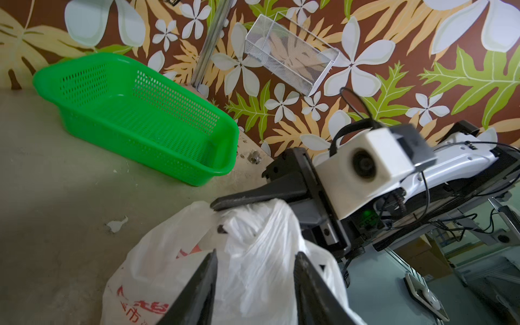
Prompt: fingertips to the plastic bag @ (260, 244), forward component along the tool axis only?
1. 3.8 centimeters 2. 1.8 centimeters
Response: 2.

Prompt: Is the arm lined up on the plastic bag @ (260, 244), give or take 2 centimeters?
1. Yes 2. No
Response: 1.

